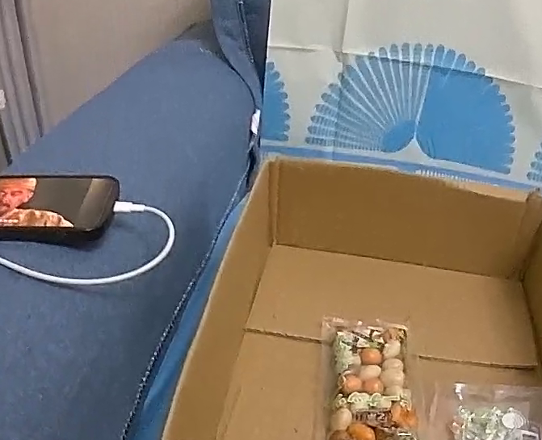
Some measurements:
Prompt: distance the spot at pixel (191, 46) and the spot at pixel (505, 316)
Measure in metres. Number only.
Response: 0.539

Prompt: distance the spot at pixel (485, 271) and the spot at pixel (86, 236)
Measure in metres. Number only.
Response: 0.396

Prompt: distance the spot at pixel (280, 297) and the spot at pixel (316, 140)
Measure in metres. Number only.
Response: 0.309

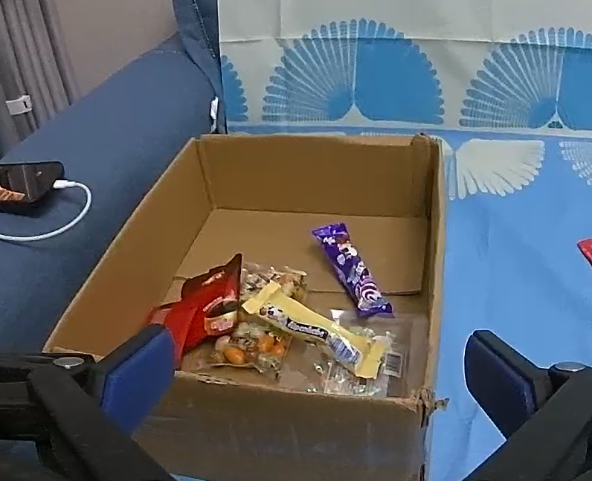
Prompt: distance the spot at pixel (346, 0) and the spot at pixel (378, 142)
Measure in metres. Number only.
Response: 0.287

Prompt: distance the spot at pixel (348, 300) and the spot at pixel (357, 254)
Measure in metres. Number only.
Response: 0.046

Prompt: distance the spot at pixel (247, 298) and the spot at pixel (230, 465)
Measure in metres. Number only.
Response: 0.169

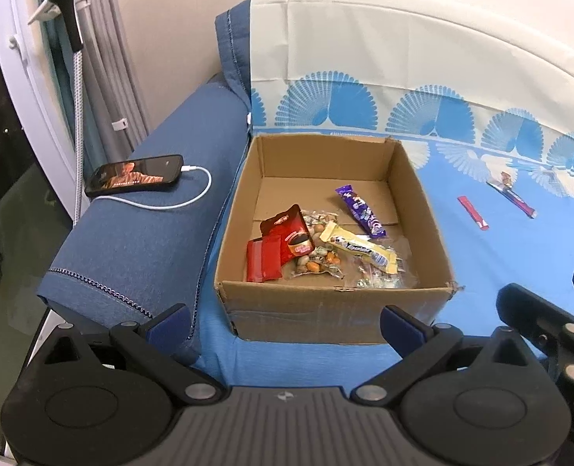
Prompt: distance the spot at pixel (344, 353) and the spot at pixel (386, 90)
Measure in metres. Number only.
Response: 0.639

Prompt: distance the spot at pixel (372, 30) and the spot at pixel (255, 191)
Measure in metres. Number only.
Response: 0.510

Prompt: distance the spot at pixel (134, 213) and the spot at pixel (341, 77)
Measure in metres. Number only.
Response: 0.590

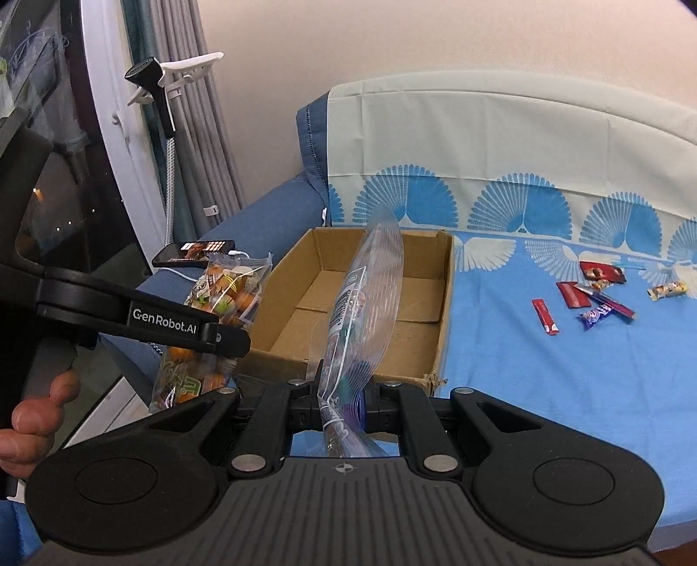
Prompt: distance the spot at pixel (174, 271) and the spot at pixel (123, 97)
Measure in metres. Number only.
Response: 0.899

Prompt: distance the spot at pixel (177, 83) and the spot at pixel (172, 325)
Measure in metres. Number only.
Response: 0.898

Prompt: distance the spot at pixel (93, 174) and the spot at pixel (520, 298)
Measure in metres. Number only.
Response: 1.431

